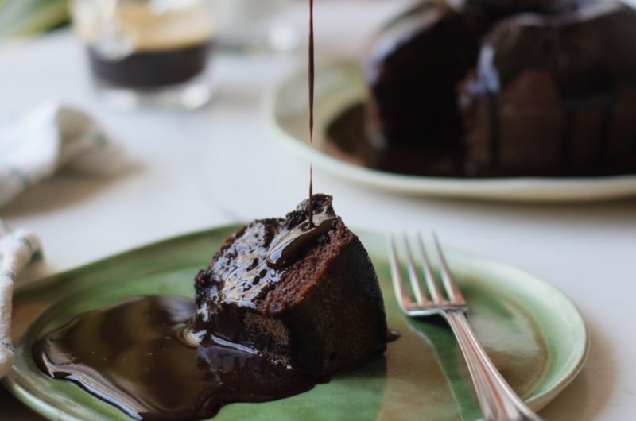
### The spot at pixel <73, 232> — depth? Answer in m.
Maybe 0.639 m.

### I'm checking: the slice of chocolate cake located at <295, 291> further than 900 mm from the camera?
no

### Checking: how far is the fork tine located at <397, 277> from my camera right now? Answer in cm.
Somewhere near 52.4 cm.

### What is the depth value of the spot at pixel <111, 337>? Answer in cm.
The depth is 48.1 cm.

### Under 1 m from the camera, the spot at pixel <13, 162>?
yes

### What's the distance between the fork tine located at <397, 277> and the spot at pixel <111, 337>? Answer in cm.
I'd say 11.8 cm.

